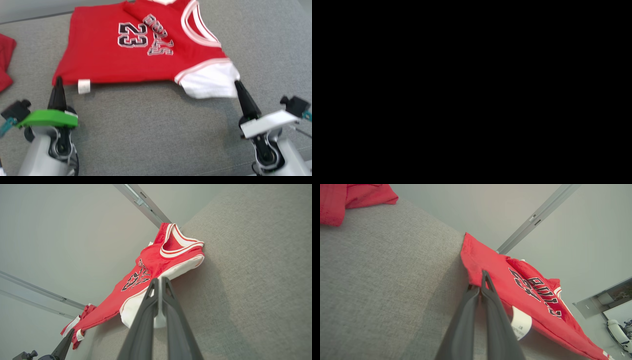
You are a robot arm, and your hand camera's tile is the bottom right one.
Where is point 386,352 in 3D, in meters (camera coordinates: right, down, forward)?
(-0.070, 0.066, 0.089)

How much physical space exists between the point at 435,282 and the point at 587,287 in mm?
1252

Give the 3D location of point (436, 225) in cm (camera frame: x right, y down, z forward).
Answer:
(-8.3, -9.0, 25.3)

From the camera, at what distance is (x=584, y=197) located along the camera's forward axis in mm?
504

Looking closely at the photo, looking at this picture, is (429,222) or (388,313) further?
(429,222)

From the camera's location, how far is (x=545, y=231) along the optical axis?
619 mm

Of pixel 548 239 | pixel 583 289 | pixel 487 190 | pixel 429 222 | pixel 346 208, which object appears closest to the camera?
pixel 346 208

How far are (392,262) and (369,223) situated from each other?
7.0 centimetres

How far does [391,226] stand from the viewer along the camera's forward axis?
0.557 ft

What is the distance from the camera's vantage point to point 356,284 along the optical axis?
0.339ft

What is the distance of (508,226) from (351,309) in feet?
2.023

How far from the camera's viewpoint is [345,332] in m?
0.082

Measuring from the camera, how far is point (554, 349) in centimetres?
20.6

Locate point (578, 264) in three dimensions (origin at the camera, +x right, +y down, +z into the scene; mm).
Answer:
(687, -22, 772)

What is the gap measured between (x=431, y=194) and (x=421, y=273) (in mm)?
477

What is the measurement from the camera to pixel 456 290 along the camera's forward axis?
16.5 centimetres

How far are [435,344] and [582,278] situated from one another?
112.5 centimetres

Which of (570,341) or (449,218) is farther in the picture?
(449,218)

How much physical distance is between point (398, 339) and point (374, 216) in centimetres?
16.8

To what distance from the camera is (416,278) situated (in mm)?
142

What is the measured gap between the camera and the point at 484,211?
54.0 centimetres

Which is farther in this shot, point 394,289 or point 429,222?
point 429,222

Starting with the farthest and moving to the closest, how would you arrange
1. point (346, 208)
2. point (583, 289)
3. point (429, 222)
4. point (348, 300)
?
point (583, 289), point (429, 222), point (346, 208), point (348, 300)
